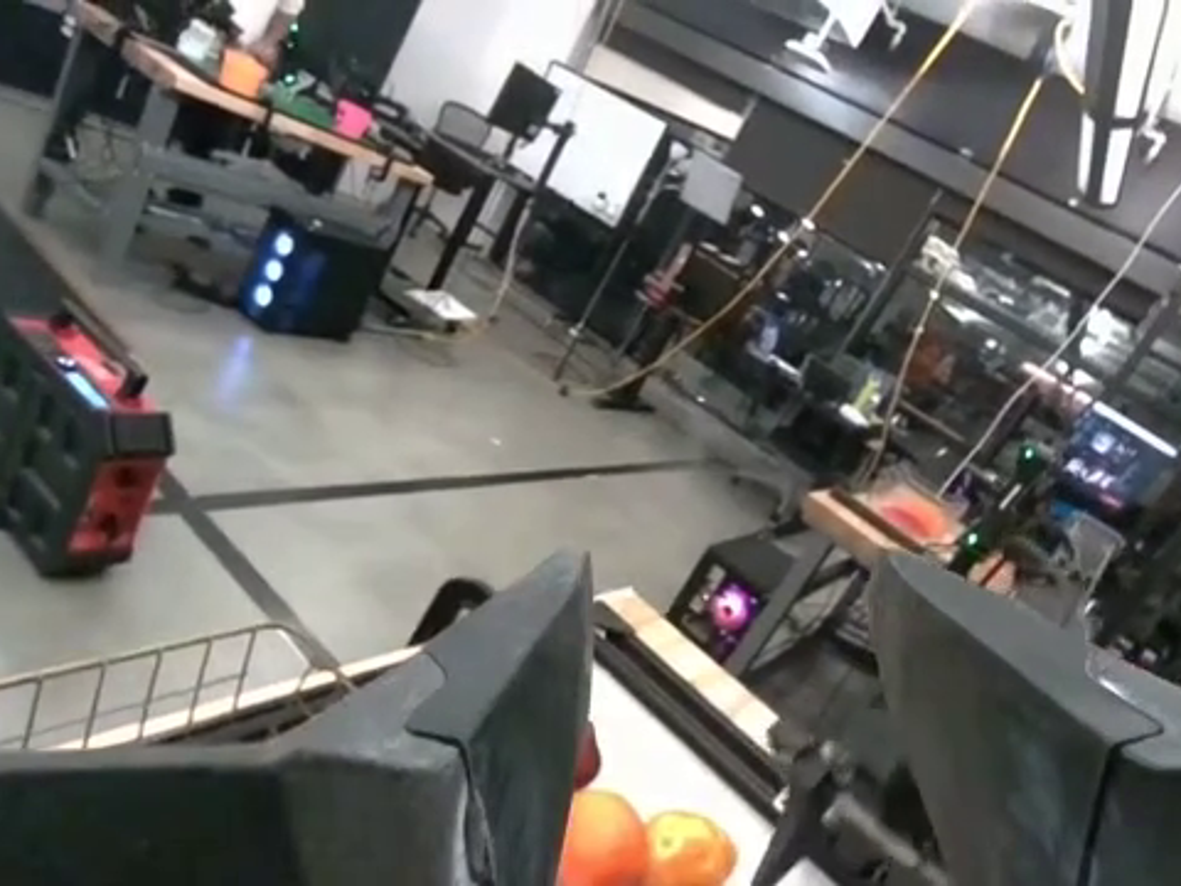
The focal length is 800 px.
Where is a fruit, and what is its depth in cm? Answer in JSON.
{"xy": [692, 852], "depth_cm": 61.5}
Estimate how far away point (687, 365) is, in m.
5.311
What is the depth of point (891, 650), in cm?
9.7
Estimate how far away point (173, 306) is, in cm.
311.7
